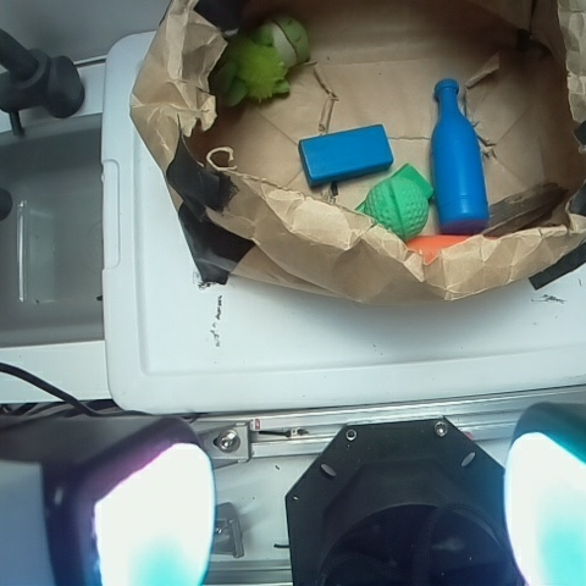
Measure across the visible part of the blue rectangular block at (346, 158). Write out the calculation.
Real size ≈ 3.3 cm
Edges: (341, 132), (351, 178)
Size in the image = sqrt((351 - 341)^2 + (178 - 132)^2) = 47 px
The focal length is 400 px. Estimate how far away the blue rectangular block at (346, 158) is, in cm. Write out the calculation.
Depth = focal length * real size / size in the image = 400 * 3.3 / 47 = 28.1 cm
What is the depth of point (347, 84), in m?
0.301
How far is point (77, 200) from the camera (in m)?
0.334
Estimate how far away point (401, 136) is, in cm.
29.8
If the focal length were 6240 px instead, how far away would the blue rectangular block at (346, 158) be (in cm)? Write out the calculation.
Depth = focal length * real size / size in the image = 6240 * 3.3 / 47 = 438.1 cm
